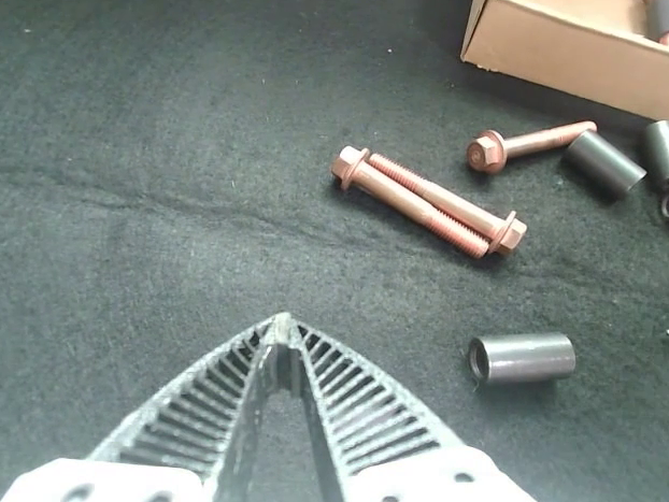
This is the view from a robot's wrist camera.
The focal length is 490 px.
From where this photo was taken, how far away is the surface at (600,224)? Roughly is fine.
=> 24 cm
15 cm — is the surface at (129,46) closer than that to the camera?
=> No
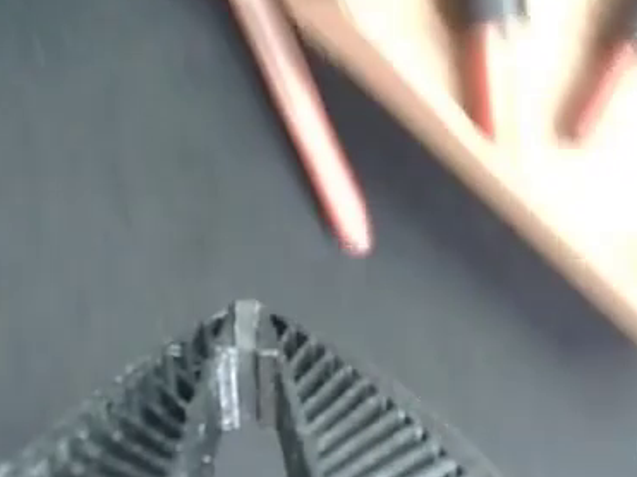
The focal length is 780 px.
From where this photo was taken, how far away is the surface at (0,14)? Roughly is fine.
=> 15 cm
8 cm — is the surface at (205,309) closer than that to the camera?
=> No
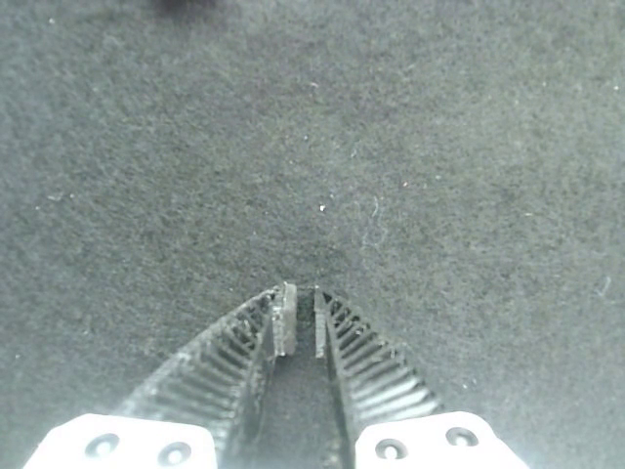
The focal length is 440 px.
From where this photo was taken, how far away is the surface at (471,82)? Roughly is fine.
=> 13 cm
30 cm — is the surface at (583,378) closer than that to the camera?
=> Yes
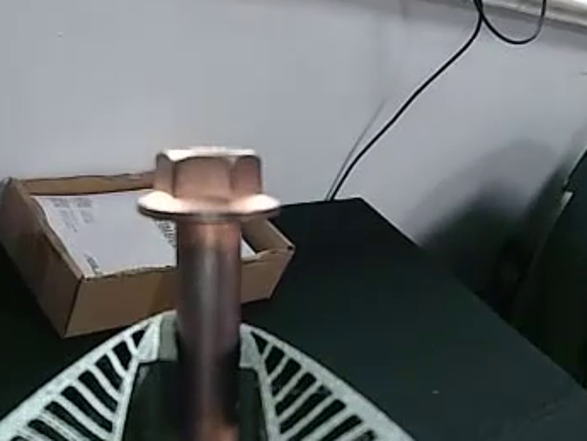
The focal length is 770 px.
From where this photo was taken, how far away is the surface at (130,235)? Roughly is fine.
=> 56 cm
60 cm — is the surface at (473,118) closer than that to the camera?
=> No
